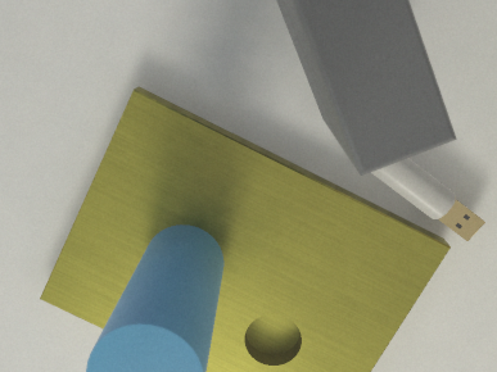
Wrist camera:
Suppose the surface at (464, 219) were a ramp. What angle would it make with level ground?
0 deg
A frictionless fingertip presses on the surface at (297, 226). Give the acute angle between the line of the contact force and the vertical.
0 deg
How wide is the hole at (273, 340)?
19 mm
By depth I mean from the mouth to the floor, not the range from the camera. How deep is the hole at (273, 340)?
7 mm
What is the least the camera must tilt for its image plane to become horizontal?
15 deg
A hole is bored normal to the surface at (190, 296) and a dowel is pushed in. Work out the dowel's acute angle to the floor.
0 deg
